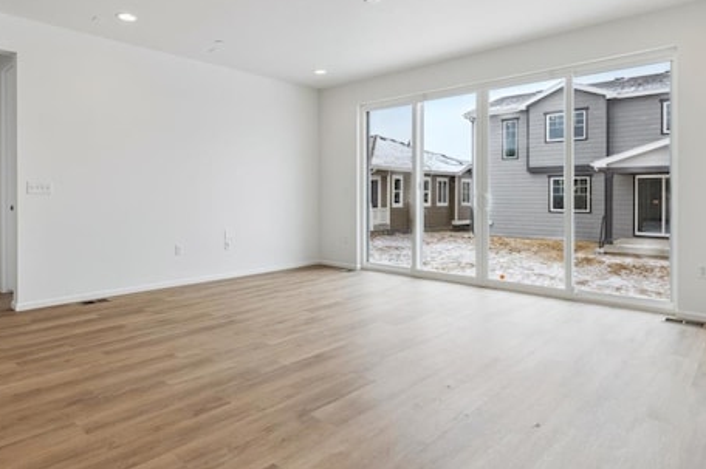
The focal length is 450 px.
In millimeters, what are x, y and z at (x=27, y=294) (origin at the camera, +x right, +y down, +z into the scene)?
(-3234, 604, 4100)

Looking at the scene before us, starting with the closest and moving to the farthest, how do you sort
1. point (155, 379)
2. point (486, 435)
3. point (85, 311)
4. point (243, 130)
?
point (486, 435) < point (155, 379) < point (85, 311) < point (243, 130)

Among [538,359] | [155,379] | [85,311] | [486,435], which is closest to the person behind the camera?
[486,435]

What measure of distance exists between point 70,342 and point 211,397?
1.56 m

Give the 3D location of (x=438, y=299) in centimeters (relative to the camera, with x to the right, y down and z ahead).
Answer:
(89, 69, 499)

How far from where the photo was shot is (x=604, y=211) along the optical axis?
5029 mm

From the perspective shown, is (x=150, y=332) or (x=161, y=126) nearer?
(x=150, y=332)

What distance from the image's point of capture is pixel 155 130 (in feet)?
16.7

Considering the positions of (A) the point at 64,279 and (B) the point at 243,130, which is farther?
(B) the point at 243,130

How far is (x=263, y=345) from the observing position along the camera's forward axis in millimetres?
3366

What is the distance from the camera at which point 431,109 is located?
619cm

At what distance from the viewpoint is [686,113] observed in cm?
440

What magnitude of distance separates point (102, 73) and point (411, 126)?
13.1ft

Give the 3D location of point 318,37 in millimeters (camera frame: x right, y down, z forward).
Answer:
(-394, -2170, 4773)

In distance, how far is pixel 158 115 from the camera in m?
5.10

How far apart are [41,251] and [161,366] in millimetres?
2387

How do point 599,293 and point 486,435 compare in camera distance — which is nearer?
point 486,435

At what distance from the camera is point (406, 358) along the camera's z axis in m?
3.22

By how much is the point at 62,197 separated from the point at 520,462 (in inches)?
180

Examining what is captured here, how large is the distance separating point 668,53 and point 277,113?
15.1 ft

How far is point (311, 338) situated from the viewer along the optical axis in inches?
141

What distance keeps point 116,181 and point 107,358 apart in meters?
2.49

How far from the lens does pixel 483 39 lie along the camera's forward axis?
16.5 feet
